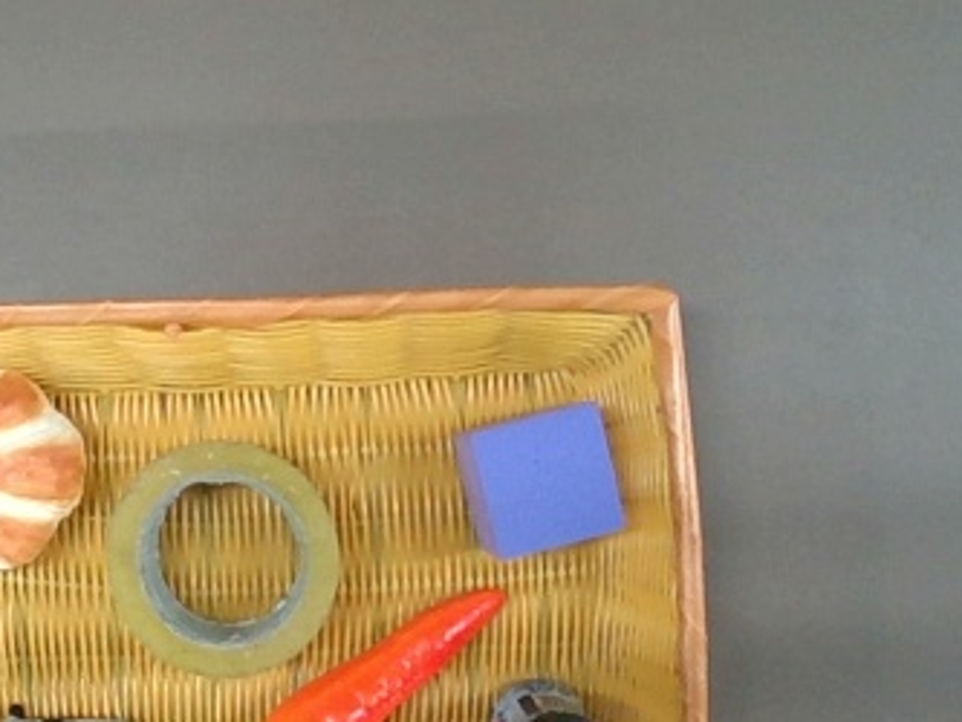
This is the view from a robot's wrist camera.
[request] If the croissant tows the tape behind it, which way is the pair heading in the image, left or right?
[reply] left
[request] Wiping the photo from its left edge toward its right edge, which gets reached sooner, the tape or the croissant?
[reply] the croissant
